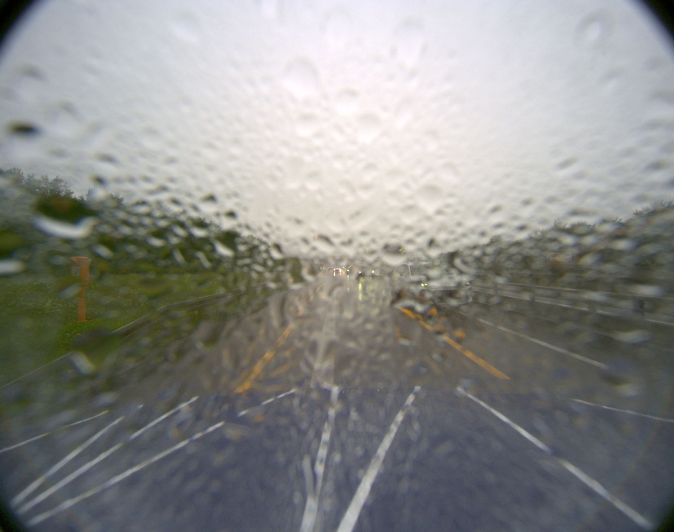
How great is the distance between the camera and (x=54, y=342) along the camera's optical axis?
546 cm

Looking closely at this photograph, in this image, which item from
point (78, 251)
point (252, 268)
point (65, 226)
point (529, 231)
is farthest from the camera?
point (252, 268)

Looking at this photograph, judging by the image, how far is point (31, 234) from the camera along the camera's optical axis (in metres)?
25.6

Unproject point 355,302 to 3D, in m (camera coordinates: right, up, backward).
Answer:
(0.74, -1.49, -10.50)

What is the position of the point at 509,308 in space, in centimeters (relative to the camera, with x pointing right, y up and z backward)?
(546, -127, -756)

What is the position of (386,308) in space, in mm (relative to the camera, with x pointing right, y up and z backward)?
(1795, -1481, -8849)

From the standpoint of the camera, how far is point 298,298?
12.3 metres

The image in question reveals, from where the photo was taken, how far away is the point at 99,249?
3081 cm

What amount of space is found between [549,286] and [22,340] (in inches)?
863

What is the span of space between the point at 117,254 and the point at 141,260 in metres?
3.08

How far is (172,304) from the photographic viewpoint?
34.0 ft

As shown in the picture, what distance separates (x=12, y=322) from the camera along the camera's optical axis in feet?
22.7

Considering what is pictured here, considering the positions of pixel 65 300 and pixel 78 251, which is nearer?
pixel 65 300

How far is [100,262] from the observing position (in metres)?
30.3

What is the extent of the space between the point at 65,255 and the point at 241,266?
2772 cm

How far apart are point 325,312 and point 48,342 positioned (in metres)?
6.90

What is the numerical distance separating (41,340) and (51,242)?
36.4 m

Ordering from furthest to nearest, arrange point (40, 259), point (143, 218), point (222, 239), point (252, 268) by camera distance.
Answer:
point (252, 268) → point (222, 239) → point (143, 218) → point (40, 259)

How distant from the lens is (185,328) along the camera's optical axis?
616 cm

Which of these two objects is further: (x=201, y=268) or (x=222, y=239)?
(x=222, y=239)

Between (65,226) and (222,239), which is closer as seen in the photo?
(65,226)

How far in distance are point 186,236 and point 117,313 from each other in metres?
42.5

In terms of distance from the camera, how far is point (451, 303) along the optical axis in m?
7.83
